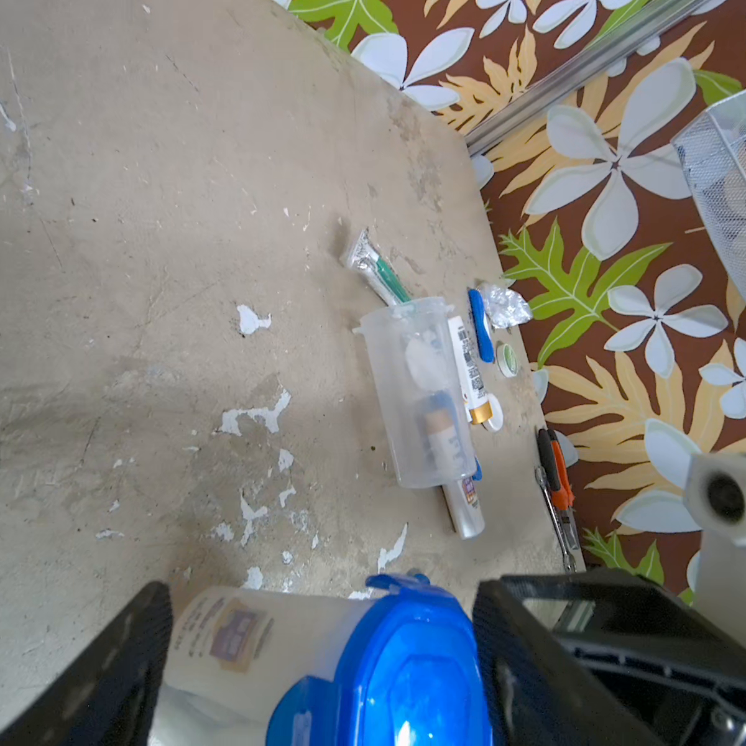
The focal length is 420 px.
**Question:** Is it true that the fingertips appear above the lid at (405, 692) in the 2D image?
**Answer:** Yes.

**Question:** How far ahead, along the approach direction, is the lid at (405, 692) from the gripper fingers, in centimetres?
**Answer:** Close to 1.1 centimetres.

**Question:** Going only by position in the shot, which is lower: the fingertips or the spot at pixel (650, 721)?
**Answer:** In the shot, the spot at pixel (650, 721) appears lower than the fingertips.

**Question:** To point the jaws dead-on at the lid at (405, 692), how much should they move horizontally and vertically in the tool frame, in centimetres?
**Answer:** Move 2.3 centimetres right and 5.4 centimetres down.

